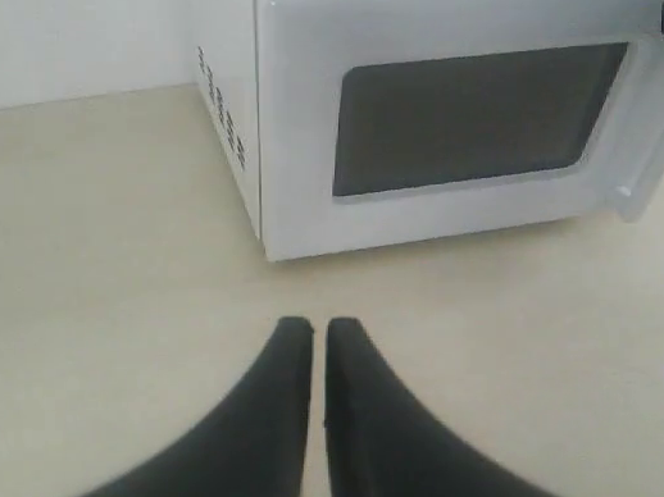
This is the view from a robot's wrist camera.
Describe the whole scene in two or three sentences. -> A white appliance that looks like a microwave, with a dark window in its front, sits on a plain beige surface. A pale wall is visible behind it at the upper left. Two dark gripper fingers reach in from the bottom of the view.
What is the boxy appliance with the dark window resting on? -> It is resting on a flat, plain beige surface.
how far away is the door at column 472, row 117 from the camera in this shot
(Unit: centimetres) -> 48.1 centimetres
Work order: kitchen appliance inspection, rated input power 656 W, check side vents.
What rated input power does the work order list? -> 656 W
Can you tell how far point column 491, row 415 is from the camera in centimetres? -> 47.0 centimetres
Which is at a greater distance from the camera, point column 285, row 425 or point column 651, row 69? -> Point column 651, row 69
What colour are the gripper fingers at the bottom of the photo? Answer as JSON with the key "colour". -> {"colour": "black"}
